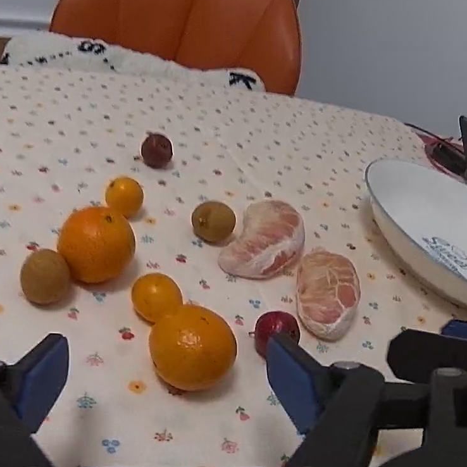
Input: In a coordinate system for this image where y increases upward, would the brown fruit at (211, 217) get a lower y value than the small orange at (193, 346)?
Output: no
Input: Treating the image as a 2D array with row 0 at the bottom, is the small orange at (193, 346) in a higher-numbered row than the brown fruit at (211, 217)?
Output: no
